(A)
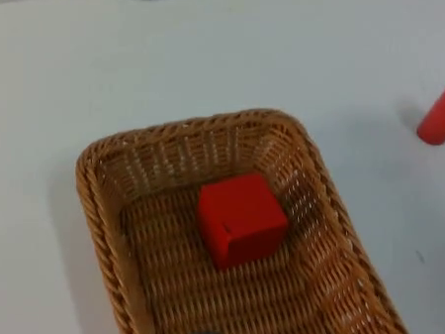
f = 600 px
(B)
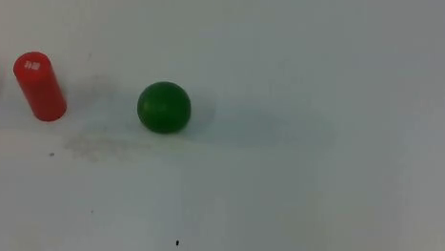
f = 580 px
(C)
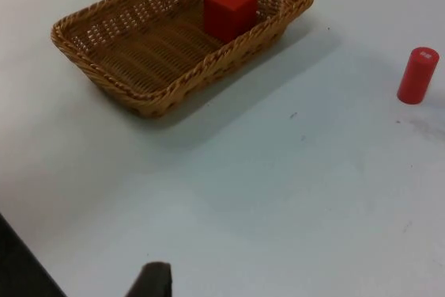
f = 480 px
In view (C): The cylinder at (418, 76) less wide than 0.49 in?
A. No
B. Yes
A. No
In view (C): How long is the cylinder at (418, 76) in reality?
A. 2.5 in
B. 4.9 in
A. 2.5 in
